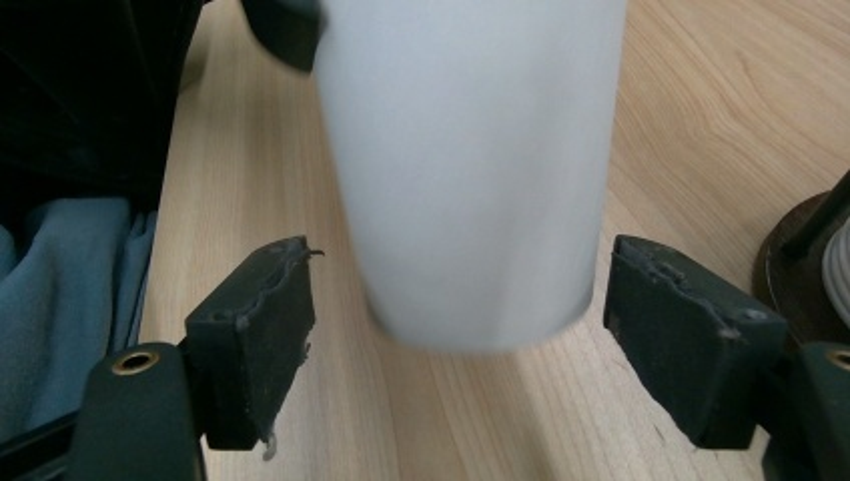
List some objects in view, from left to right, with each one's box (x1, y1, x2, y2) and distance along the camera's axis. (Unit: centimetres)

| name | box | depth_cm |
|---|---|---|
| blue cloth | [0, 198, 156, 441] | 19.8 |
| white coiled object | [822, 218, 850, 327] | 15.1 |

